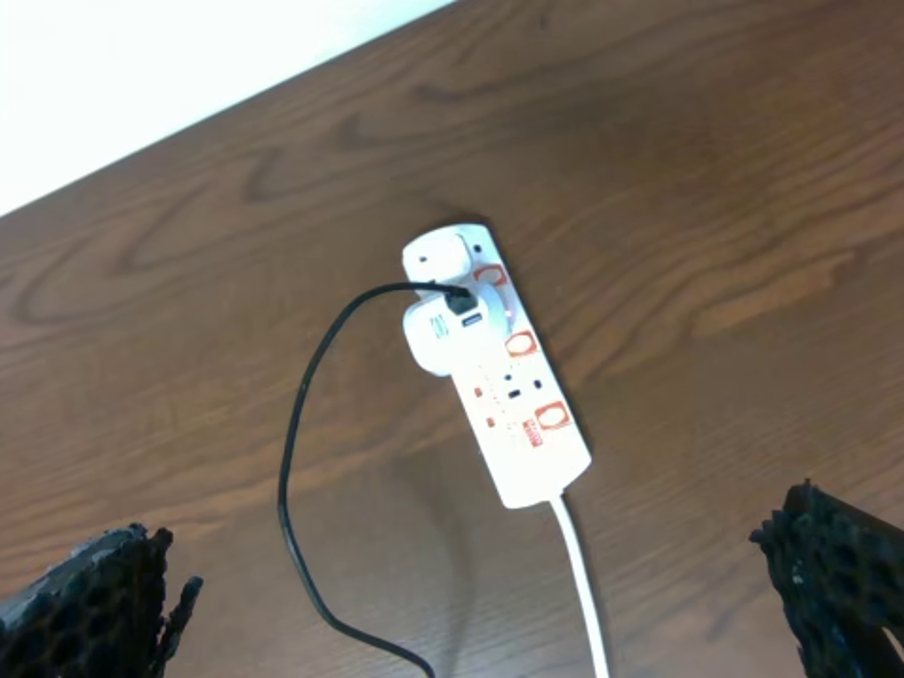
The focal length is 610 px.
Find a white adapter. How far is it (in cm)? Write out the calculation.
Location: (477, 345)
Edges: (425, 236), (547, 500)
Size in the image = √((547 − 425)² + (500 − 236)²) = 291 px
Physical size ≈ 20.7 cm
Depth = focal length × physical size ÷ size in the image = 610 × 20.7 ÷ 291 = 43.4 cm
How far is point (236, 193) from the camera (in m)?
0.533
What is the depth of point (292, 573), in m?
0.445
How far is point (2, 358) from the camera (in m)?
0.541
